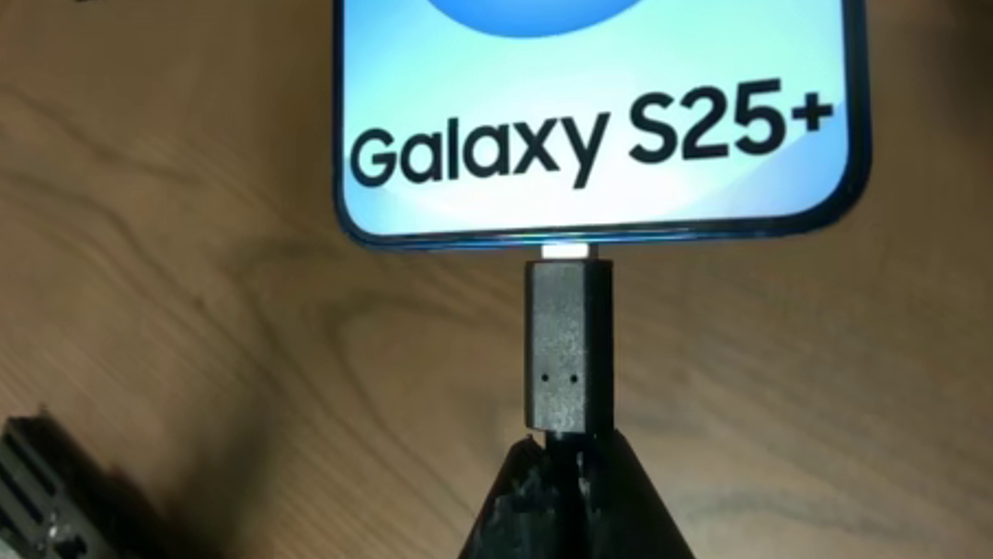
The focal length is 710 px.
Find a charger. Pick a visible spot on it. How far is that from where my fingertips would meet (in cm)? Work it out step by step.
Where the fingertips would meet: pixel (548, 499), depth ≈ 9.5 cm
Charger: pixel (568, 349), depth ≈ 8.8 cm
Forward = object depth - fingertip depth = 8.8 - 9.5 = -0.7 cm
Right of the fingertips ≈ 0.2 cm
Down from the fingertips ≈ -2.1 cm
Total distance = √(forward² + right² + down²) = √((-0.7)² + 0.2² + (-2.1)²) = 2.2 cm
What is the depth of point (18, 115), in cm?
61.8
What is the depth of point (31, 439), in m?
0.47
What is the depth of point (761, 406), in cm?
27.1
